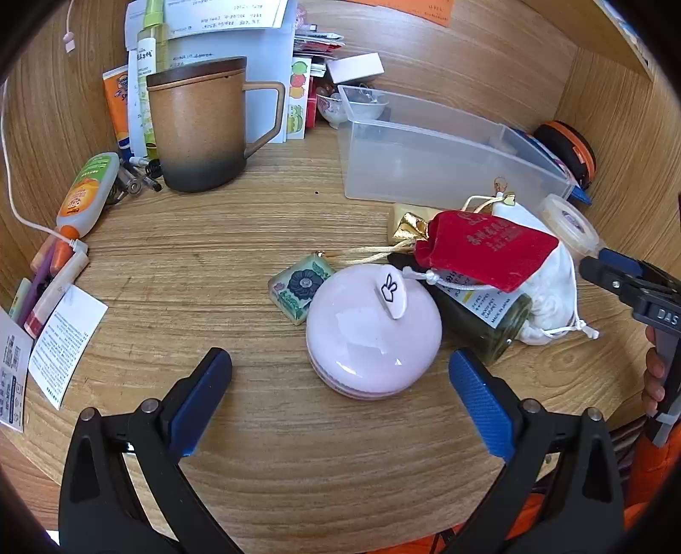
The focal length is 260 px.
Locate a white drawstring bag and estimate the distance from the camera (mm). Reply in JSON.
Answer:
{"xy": [548, 289], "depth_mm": 119}

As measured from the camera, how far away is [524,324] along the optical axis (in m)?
0.124

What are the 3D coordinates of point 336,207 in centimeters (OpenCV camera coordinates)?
(-0.3, -5.5, 20.7)

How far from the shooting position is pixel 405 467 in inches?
3.67

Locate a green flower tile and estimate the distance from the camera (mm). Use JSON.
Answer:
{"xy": [300, 287], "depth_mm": 139}

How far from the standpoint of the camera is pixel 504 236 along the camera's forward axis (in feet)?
0.357

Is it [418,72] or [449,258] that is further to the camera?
[418,72]

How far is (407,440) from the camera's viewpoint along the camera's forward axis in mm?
102

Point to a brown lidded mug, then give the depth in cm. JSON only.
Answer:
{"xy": [200, 127], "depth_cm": 15.5}

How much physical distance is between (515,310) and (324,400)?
9.7 centimetres

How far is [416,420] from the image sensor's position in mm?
109

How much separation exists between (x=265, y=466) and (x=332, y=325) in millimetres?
70

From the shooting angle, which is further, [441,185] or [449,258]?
[441,185]

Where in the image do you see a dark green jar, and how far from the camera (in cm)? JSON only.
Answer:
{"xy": [494, 318], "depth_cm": 10.0}

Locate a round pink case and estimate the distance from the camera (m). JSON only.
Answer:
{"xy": [372, 330], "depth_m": 0.098}

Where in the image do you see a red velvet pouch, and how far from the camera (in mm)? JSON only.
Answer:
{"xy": [490, 251], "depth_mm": 99}

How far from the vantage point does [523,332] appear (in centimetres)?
12.6

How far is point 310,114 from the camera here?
0.280m

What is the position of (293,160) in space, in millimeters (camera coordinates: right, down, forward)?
(-50, -121, 254)

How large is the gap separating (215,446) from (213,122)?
210 millimetres

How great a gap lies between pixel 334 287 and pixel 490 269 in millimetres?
63

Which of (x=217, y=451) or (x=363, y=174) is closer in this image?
(x=217, y=451)

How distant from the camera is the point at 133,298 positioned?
12.7 centimetres
